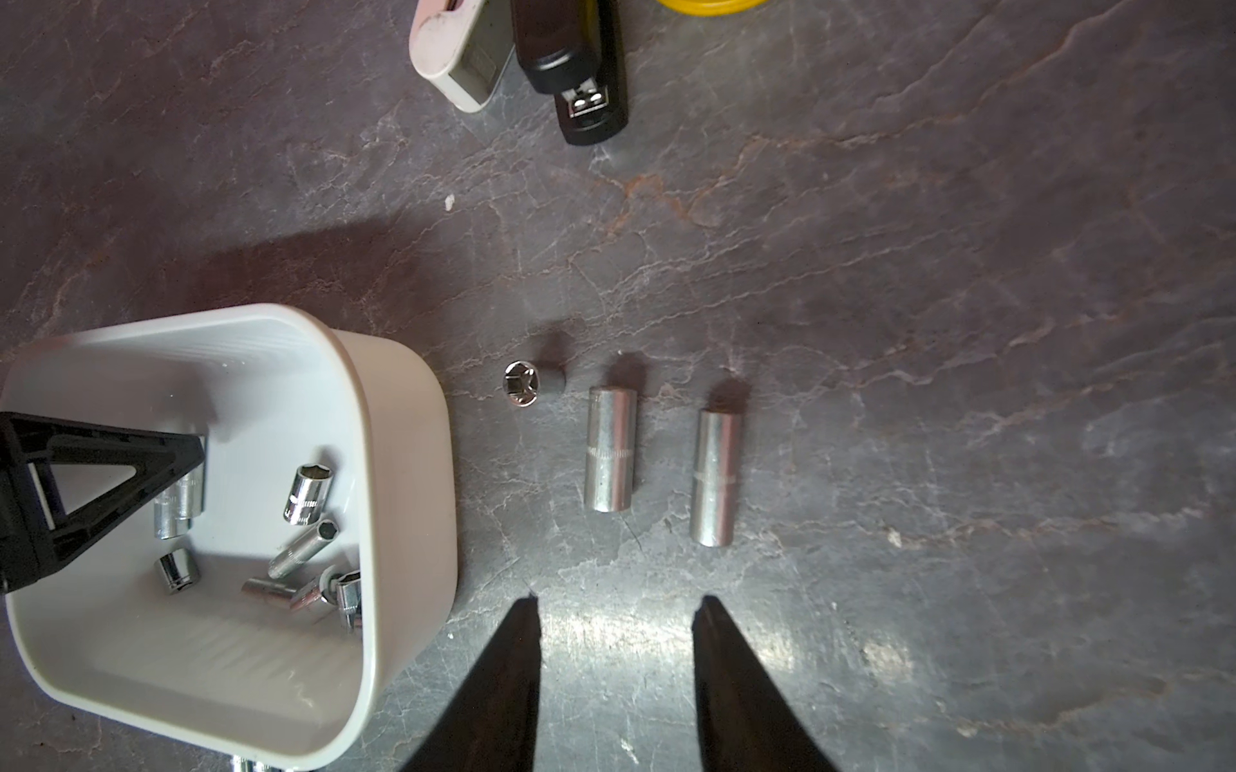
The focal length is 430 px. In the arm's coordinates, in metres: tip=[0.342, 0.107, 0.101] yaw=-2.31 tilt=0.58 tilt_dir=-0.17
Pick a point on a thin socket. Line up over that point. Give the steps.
Thin socket: at (611, 403)
Where the gripper would land: (685, 514)
Error right in the image ≈ -0.026 m
Error up in the image ≈ 0.044 m
Image right, in the arm's axes = (cos(yaw), sin(yaw)) = (cos(-2.31), sin(-2.31)) = (-0.674, -0.739)
Image up, in the arm's axes = (-sin(yaw), cos(yaw)) = (0.739, -0.674)
Move = error right × image right + error up × image up = -0.026 × (-0.674, -0.739) + 0.044 × (0.739, -0.674) = (0.050, -0.010) m
New position = tip + move = (0.342, 0.107) + (0.050, -0.010) = (0.392, 0.097) m
Distance to move = √(0.050² + (-0.010)²) = 0.051 m
Lined up before the move (within 0.02 m)? 0.051 ≥ 0.02, so no
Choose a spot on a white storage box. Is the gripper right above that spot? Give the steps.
White storage box: at (255, 682)
Where the gripper would land: (685, 514)
Error right in the image ≈ -0.196 m
Error up in the image ≈ -0.082 m
Image right, in the arm's axes = (cos(yaw), sin(yaw)) = (cos(-2.31), sin(-2.31)) = (-0.674, -0.739)
Image up, in the arm's axes = (-sin(yaw), cos(yaw)) = (0.739, -0.674)
Move = error right × image right + error up × image up = -0.196 × (-0.674, -0.739) + (-0.082) × (0.739, -0.674) = (0.072, 0.200) m
New position = tip + move = (0.342, 0.107) + (0.072, 0.200) = (0.414, 0.307) m
Distance to move = √(0.072² + 0.200²) = 0.213 m
Lined up (within 0.02 m)? 0.213 ≥ 0.02, so no
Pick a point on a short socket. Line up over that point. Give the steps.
Short socket: at (311, 486)
Where the gripper would land: (685, 514)
Error right in the image ≈ -0.194 m
Error up in the image ≈ -0.001 m
Image right, in the arm's axes = (cos(yaw), sin(yaw)) = (cos(-2.31), sin(-2.31)) = (-0.674, -0.739)
Image up, in the arm's axes = (-sin(yaw), cos(yaw)) = (0.739, -0.674)
Move = error right × image right + error up × image up = -0.194 × (-0.674, -0.739) + (-0.001) × (0.739, -0.674) = (0.130, 0.144) m
New position = tip + move = (0.342, 0.107) + (0.130, 0.144) = (0.472, 0.251) m
Distance to move = √(0.130² + 0.144²) = 0.194 m
Lined up before the move (within 0.02 m)? 0.194 ≥ 0.02, so no
